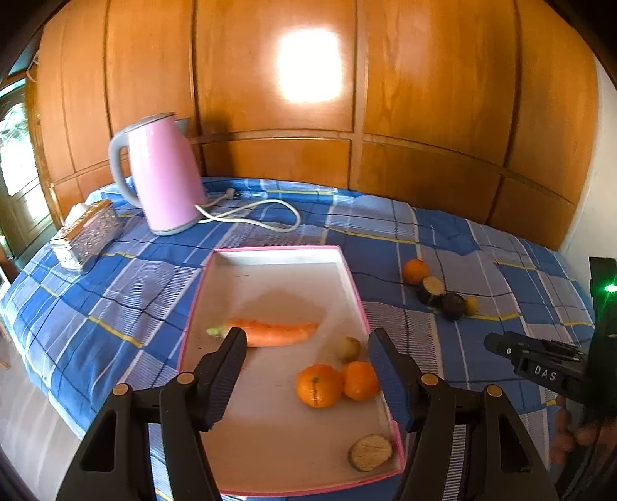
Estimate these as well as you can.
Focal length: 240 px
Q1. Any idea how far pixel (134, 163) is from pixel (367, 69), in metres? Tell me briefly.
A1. A straight line from pixel (134, 163) to pixel (367, 69) would be 0.500 m long.

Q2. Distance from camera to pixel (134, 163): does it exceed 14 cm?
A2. Yes

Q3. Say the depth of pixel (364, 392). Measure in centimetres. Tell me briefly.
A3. Pixel (364, 392) is at a depth of 18.3 cm.

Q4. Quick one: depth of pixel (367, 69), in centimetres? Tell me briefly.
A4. Pixel (367, 69) has a depth from the camera of 34.7 cm.

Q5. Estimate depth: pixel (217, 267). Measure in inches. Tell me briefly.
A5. In this image, the depth of pixel (217, 267) is roughly 13.0 in.

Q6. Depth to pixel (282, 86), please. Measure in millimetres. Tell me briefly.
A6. Pixel (282, 86) sits 401 mm from the camera.

